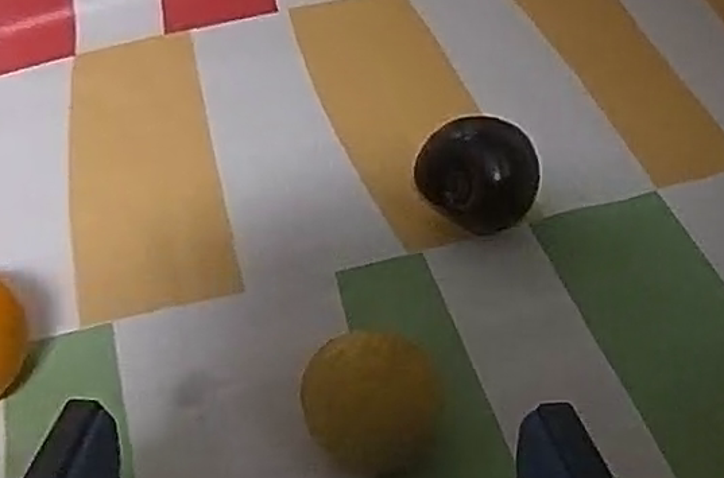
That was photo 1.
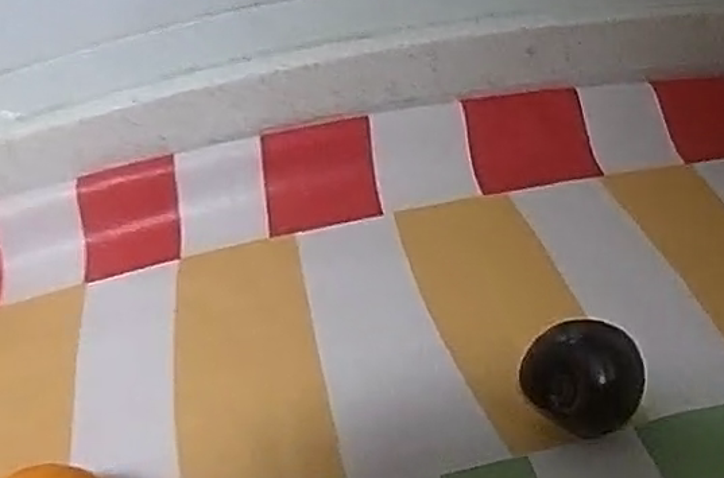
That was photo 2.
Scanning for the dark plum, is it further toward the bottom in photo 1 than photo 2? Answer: no
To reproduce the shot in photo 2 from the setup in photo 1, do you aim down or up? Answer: up
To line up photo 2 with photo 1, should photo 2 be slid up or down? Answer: up
